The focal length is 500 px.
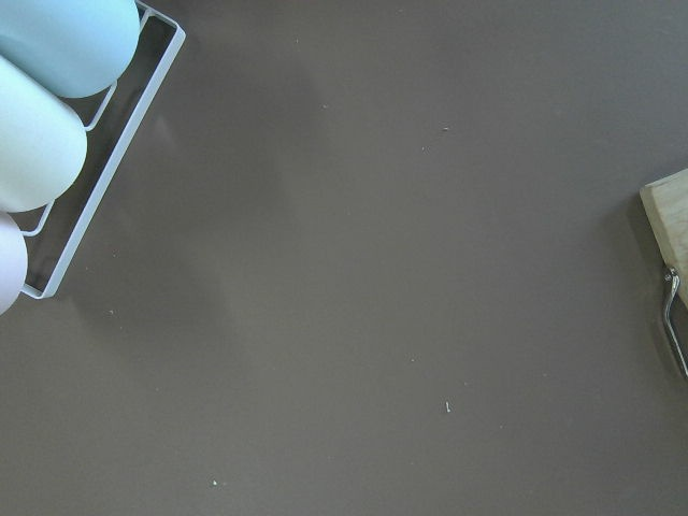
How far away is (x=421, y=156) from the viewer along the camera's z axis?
368 mm

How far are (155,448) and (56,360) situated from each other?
3.95 inches

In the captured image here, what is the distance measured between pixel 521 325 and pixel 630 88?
190 millimetres

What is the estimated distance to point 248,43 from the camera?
1.206ft

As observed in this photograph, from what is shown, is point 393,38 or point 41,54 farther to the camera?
point 393,38

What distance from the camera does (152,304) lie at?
37.5 centimetres

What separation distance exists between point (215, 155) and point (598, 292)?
30.0cm

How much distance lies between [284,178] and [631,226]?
10.14 inches

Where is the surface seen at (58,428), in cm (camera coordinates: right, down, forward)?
(-21.8, 12.8, 38.0)

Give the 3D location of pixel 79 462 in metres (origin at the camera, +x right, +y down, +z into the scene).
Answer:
(-0.203, 0.154, 0.381)

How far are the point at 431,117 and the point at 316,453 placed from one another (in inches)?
10.39

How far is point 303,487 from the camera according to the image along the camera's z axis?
0.38 meters

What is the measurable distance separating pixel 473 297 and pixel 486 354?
0.04m

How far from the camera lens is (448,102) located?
36.6cm

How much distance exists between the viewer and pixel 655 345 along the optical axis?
0.37 meters

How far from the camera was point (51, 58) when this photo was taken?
10.13 inches

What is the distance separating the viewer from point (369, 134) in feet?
1.21

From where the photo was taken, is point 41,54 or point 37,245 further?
point 37,245

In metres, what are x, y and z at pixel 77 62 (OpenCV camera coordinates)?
(-0.142, -0.106, 0.266)

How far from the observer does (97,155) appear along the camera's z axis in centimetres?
36.9
